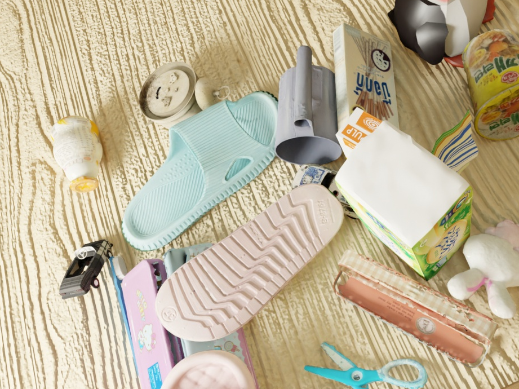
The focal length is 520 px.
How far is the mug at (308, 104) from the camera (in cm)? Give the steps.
Edge pixels: (308, 46), (308, 164)
True size across the view ≈ 14.6 cm
Apparent size = 164 − 46 = 118 px
Distance from the camera = focal length × true size / apparent size = 520 × 14.6 / 118 = 64.3 cm
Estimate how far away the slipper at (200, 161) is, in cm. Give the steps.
Edge pixels: (122, 222), (277, 104)
True size across the view ≈ 25.7 cm
Apparent size = √((277 − 122)² + (222 − 104)²) = 195 px
Distance from the camera = focal length × true size / apparent size = 520 × 25.7 / 195 = 68.5 cm
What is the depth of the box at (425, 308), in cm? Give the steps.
Edge pixels: (339, 269), (490, 347)
True size across the view ≈ 18.6 cm
Apparent size = √((490 − 339)² + (347 − 269)²) = 170 px
Distance from the camera = focal length × true size / apparent size = 520 × 18.6 / 170 = 56.9 cm
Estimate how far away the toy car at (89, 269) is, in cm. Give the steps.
Edge pixels: (99, 240), (74, 296)
True size across the view ≈ 7.9 cm
Apparent size = √((99 − 74)² + (296 − 240)²) = 61 px
Distance from the camera = focal length × true size / apparent size = 520 × 7.9 / 61 = 67.3 cm
